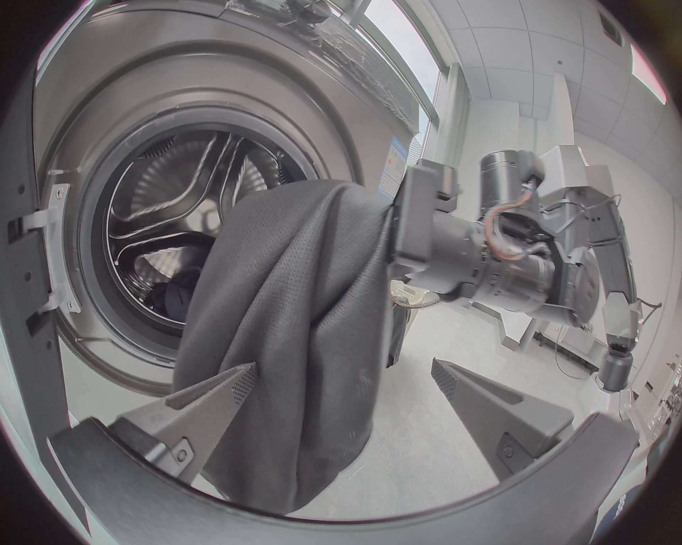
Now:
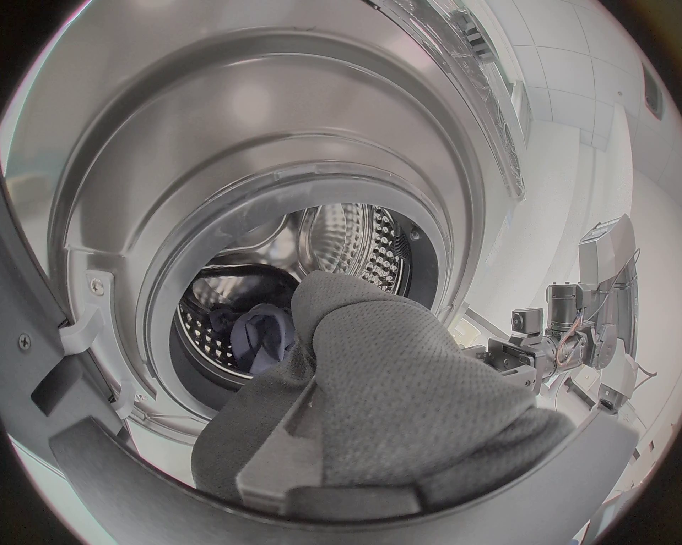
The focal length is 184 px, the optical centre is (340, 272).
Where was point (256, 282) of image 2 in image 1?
[190, 256]
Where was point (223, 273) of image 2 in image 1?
[162, 246]
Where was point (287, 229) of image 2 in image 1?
[211, 197]
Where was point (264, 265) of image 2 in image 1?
[197, 233]
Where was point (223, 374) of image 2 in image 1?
[144, 314]
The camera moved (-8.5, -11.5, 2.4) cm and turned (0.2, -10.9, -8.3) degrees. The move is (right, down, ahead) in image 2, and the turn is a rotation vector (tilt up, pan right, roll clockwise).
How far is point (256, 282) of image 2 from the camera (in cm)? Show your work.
In image 1: (190, 256)
Lens distortion: too large to triangulate
Estimated depth ~ 41.0 cm
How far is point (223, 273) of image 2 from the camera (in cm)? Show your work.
In image 1: (162, 246)
Lens distortion: too large to triangulate
Estimated depth ~ 36.3 cm
